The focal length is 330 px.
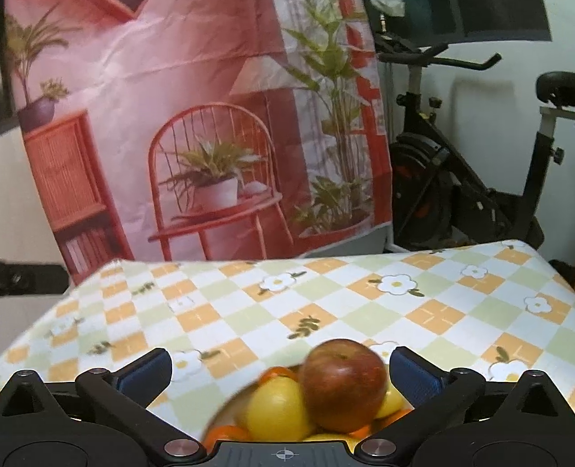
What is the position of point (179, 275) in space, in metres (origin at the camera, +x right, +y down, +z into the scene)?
(-0.198, 0.075, 0.592)

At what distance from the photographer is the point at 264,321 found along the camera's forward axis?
0.42 metres

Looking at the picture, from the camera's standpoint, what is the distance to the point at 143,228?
939mm

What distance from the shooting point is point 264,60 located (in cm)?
98.2

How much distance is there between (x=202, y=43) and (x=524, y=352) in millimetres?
1054

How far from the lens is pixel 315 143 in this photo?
115.0cm

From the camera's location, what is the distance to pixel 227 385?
0.32m

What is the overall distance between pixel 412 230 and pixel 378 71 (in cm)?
71.1

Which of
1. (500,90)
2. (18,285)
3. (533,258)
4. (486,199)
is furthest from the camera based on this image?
(500,90)

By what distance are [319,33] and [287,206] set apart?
0.65 metres

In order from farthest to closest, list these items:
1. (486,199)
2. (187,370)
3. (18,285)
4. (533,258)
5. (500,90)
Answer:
(500,90) → (486,199) → (533,258) → (187,370) → (18,285)

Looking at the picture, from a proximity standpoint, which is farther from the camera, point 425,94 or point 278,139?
point 425,94

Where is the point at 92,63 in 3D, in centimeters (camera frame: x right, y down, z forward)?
(-54.0, -49.9, 74.1)

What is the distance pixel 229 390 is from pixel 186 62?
2.980 ft

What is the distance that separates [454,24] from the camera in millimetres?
1240

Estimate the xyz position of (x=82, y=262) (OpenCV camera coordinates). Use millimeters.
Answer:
(-608, 72, 858)

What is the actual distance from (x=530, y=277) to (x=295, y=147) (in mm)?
874

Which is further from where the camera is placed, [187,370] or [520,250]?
[520,250]

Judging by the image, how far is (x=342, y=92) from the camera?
114.4 centimetres

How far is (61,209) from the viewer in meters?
0.80

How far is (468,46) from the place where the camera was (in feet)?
3.68

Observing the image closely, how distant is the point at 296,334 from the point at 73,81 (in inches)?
35.14
